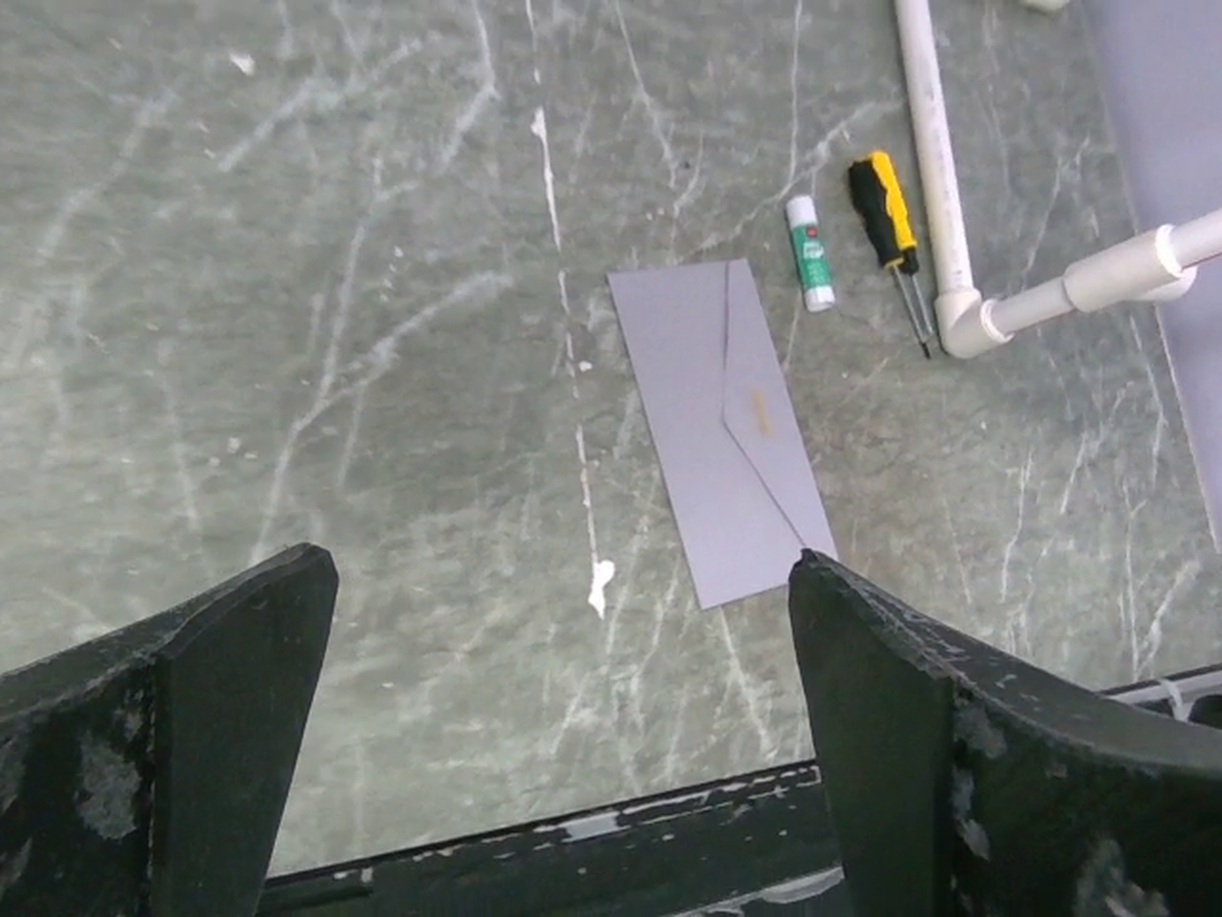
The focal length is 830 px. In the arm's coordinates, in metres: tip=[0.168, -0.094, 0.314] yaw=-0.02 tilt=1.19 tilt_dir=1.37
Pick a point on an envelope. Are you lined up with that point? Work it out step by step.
Envelope: at (739, 476)
Where the gripper would land if it went straight down: (334, 636)
Error right in the picture ≈ 0.242 m
Error up in the picture ≈ 0.109 m
Picture right, in the arm's axes = (cos(yaw), sin(yaw)) = (cos(-0.02), sin(-0.02)) = (1.000, -0.020)
Picture up, in the arm's axes = (-sin(yaw), cos(yaw)) = (0.020, 1.000)
Move = error right * picture right + error up * picture up = 0.242 * (1.000, -0.020) + 0.109 * (0.020, 1.000) = (0.244, 0.104) m
Goal = tip + move = (0.168, -0.094) + (0.244, 0.104) = (0.412, 0.010) m
Length of the move = sqrt(0.244^2 + 0.104^2) = 0.265 m
Lined up (within 0.02 m)? 0.265 >= 0.02, so no
